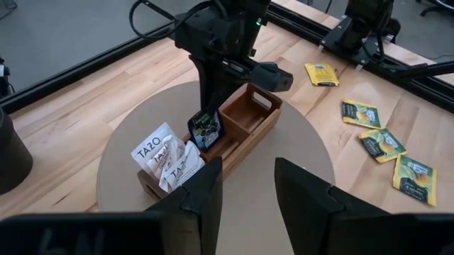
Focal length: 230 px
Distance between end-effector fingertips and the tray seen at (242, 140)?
0.268 meters
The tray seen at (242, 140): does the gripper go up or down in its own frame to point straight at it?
down
